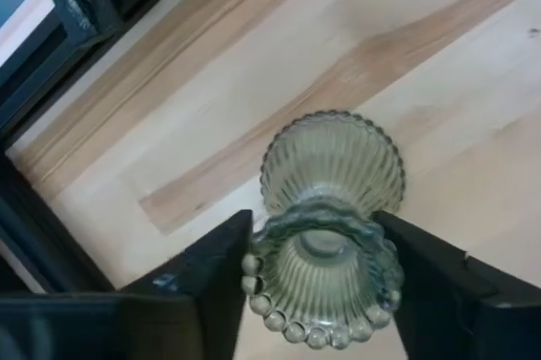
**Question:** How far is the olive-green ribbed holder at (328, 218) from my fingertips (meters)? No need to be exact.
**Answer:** 0.03 meters

